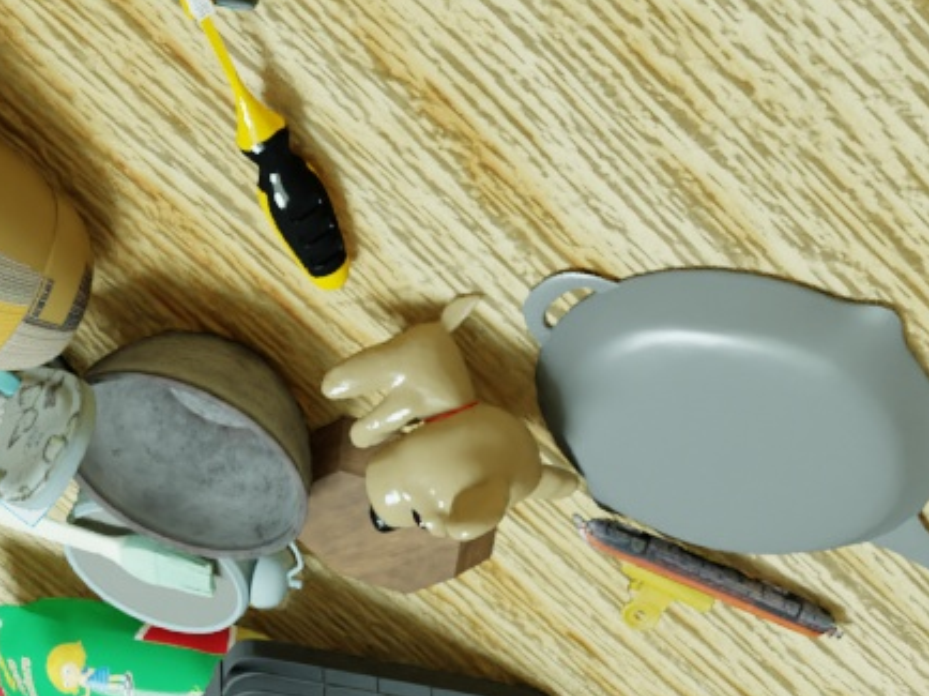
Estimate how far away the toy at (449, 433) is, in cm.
95.7
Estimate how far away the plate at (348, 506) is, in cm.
108.3
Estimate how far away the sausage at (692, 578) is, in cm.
101.2
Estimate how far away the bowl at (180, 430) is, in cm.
104.7
